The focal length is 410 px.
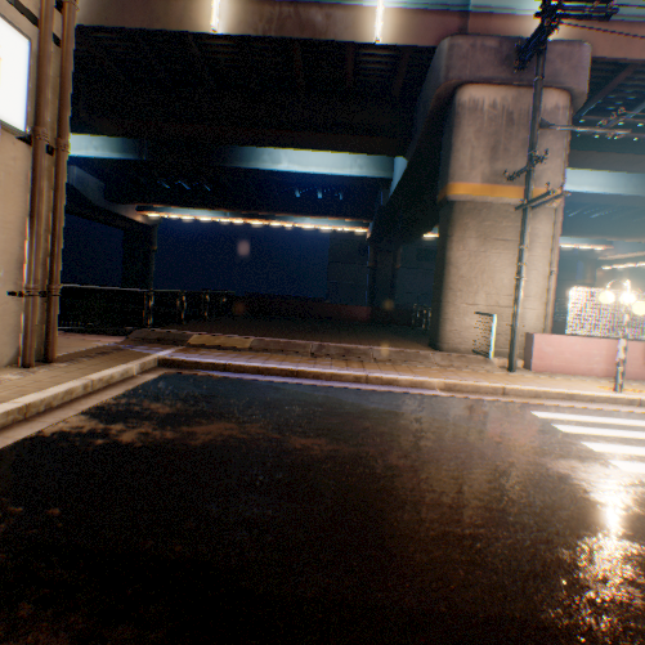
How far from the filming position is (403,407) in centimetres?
708

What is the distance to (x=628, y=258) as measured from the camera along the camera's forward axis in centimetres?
3669

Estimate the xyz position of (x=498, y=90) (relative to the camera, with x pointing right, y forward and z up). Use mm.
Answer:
(5063, 11504, 6633)

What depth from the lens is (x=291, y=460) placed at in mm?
4542

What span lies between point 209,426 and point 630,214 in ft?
121

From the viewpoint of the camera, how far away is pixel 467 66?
11.4 meters

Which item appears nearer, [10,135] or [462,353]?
[10,135]

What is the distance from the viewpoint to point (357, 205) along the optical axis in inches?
1270

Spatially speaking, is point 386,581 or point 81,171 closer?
point 386,581

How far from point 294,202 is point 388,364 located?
24991 mm

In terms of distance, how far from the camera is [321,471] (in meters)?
4.31

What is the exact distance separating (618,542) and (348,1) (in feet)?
47.9

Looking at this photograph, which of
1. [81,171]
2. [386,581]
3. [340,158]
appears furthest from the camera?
[81,171]

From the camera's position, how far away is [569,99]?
11.8 m

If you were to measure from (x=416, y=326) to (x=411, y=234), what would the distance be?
38.7ft

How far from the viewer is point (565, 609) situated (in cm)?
262

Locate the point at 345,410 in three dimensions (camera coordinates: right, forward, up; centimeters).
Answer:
(38, 665, -139)

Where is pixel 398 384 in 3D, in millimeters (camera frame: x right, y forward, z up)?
(1593, 8618, -1279)

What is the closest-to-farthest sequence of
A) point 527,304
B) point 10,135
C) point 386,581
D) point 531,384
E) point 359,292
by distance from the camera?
point 386,581, point 10,135, point 531,384, point 527,304, point 359,292

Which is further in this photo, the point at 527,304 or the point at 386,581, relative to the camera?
the point at 527,304

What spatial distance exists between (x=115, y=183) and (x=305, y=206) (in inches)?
610

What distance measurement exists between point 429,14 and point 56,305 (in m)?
13.0

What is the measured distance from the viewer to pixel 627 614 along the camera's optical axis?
2.62 metres
